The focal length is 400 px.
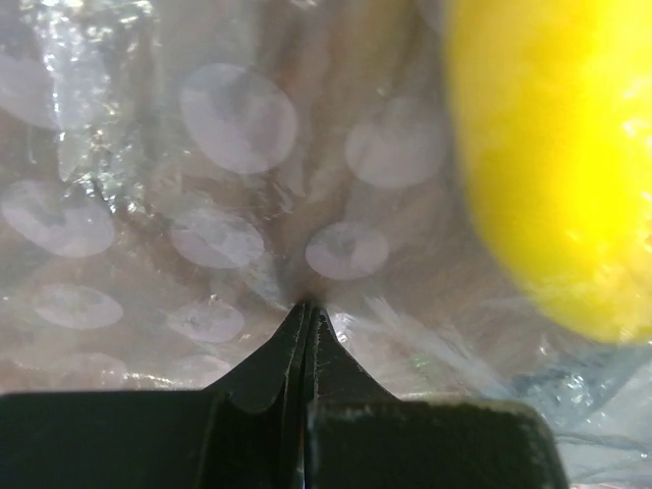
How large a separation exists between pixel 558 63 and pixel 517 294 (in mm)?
81

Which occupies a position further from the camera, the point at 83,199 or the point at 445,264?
the point at 445,264

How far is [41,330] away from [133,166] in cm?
9.0

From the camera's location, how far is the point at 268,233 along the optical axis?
12.1 cm

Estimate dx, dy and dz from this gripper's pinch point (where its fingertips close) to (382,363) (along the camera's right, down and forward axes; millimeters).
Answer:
(29, 24, 18)

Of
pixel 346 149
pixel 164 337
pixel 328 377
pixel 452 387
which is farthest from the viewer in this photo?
pixel 452 387

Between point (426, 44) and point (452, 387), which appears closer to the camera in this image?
point (426, 44)

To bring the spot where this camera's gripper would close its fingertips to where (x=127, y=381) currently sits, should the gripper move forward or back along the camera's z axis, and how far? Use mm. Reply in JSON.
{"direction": "forward", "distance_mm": 24}

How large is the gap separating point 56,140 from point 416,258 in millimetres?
105

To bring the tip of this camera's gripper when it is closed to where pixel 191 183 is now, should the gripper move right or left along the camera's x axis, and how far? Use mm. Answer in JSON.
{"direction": "left", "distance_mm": 30}

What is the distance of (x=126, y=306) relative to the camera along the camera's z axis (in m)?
0.14

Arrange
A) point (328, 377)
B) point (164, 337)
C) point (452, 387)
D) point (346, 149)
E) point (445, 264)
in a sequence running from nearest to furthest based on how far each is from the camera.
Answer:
1. point (328, 377)
2. point (346, 149)
3. point (445, 264)
4. point (164, 337)
5. point (452, 387)

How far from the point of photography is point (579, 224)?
0.11 metres

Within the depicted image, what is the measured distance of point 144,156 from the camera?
3.99 inches

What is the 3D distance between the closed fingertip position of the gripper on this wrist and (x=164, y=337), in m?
0.06

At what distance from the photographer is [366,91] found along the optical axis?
0.09 meters

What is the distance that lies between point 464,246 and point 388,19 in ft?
0.23

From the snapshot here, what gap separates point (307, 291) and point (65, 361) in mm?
108

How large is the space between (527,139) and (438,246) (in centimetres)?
4.1

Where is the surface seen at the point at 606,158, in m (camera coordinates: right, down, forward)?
(0.070, -0.023, 0.100)

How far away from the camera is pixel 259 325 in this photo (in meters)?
0.15

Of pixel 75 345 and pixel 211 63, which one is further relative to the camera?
pixel 75 345

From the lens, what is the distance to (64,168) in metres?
0.10

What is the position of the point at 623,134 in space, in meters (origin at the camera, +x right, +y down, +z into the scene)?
(0.072, -0.028, 0.097)

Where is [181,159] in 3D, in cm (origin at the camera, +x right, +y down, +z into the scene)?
(-3.9, -2.3, 10.3)

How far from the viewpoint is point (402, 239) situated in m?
0.12

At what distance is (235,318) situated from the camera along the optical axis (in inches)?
5.76
